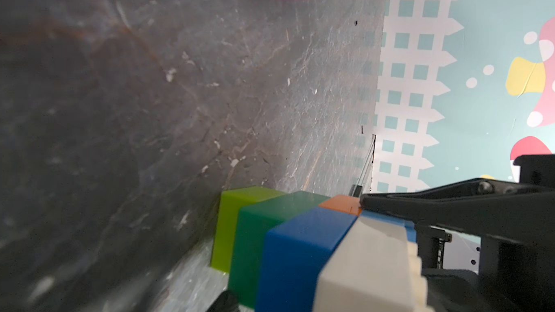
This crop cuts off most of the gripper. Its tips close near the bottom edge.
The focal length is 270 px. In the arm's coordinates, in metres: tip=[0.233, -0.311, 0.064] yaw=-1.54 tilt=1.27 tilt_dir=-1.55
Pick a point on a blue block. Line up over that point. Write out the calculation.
Blue block: at (292, 265)
Where the gripper would land: (245, 283)
Gap right in the picture ≈ -0.002 m
Gap up in the picture ≈ 0.018 m
Picture right, in the arm's axes = (cos(yaw), sin(yaw)) = (cos(-1.54), sin(-1.54)) = (0.031, -1.000)
Picture up, in the arm's axes = (-sin(yaw), cos(yaw)) = (1.000, 0.031)
Move = gap right × picture right + gap up × picture up = -0.002 × (0.031, -1.000) + 0.018 × (1.000, 0.031) = (0.018, 0.003) m
New position = tip + move = (0.233, -0.311) + (0.018, 0.003) = (0.251, -0.308) m
Distance to move = √(0.018² + 0.003²) = 0.018 m
Lined up to begin with (within 0.02 m)? 0.018 < 0.02, so yes
